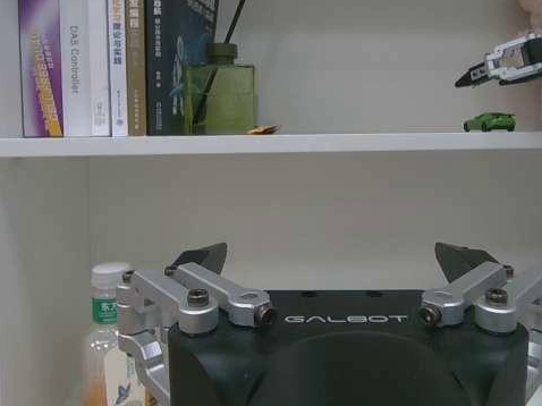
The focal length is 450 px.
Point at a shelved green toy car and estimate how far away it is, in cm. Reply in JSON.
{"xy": [489, 121], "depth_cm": 55.5}
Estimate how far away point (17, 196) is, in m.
0.475
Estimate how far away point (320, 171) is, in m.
0.707
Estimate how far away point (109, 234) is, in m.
0.677
